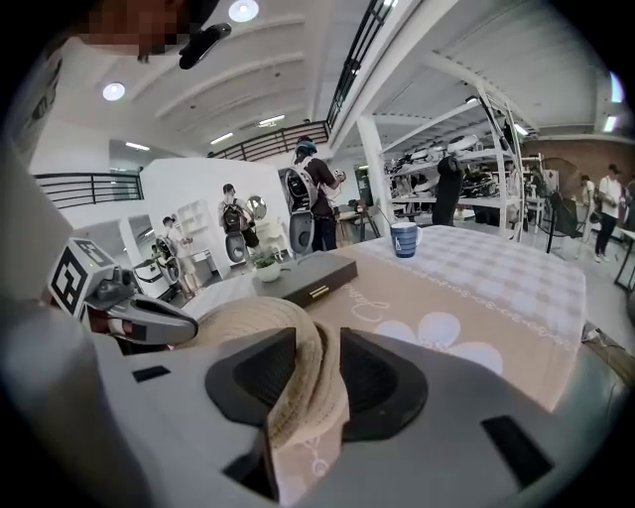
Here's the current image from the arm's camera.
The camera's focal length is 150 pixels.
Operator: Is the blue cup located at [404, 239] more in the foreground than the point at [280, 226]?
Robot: yes
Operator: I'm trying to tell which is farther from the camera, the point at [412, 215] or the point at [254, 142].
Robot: My answer is the point at [254, 142].
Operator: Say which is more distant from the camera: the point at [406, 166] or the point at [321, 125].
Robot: It would be the point at [321, 125].
